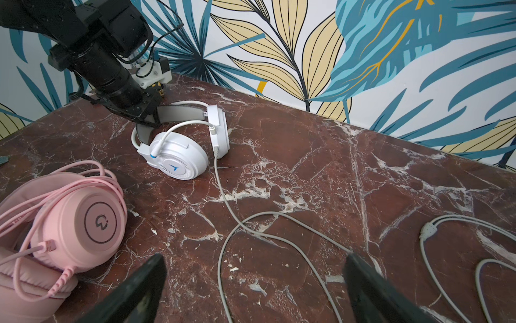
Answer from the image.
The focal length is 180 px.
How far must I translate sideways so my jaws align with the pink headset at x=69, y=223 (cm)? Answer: 20.7 cm to the left
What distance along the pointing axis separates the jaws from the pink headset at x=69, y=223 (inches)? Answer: 3.7 in
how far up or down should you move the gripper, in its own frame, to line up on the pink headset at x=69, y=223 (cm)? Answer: 6.8 cm down
